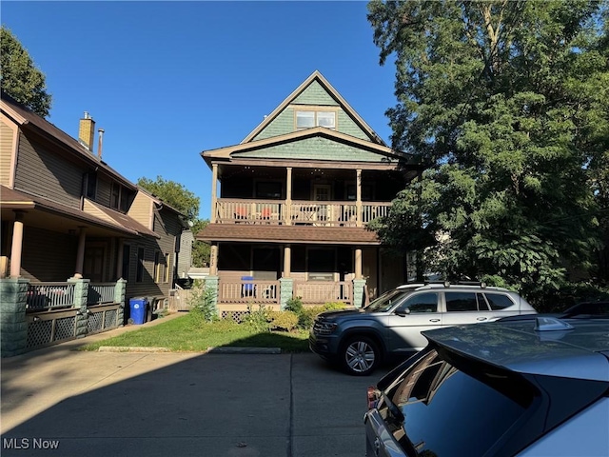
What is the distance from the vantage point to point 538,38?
12.7 m

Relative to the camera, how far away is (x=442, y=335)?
2.41 metres

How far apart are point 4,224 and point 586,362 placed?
15.0 meters

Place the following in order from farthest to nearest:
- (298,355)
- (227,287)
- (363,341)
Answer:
1. (227,287)
2. (298,355)
3. (363,341)

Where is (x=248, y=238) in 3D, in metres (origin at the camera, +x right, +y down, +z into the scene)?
(-2.06, 0.37, 15.44)

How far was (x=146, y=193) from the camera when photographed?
21312mm

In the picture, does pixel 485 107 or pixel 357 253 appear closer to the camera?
pixel 485 107

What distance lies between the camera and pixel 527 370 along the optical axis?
1572 millimetres

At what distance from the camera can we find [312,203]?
16.6 meters

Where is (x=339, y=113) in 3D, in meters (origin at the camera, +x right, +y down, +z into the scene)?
(1.60, -5.27, 19.17)

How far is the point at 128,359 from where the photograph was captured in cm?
945

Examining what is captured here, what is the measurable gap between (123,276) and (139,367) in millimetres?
11176

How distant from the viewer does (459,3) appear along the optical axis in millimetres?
16922

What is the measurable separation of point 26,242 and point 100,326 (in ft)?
11.9

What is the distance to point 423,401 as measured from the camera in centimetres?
208

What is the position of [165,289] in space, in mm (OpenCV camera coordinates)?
(-8032, 3536, 24016)

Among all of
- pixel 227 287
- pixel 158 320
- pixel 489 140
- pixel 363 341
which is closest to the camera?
pixel 363 341

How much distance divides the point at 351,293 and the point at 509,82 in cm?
881

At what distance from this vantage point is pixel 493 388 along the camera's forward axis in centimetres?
168

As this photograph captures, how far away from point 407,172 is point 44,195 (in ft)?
43.5

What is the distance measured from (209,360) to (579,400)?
8951 mm

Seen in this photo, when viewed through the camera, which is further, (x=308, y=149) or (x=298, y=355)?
(x=308, y=149)

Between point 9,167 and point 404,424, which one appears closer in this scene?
point 404,424
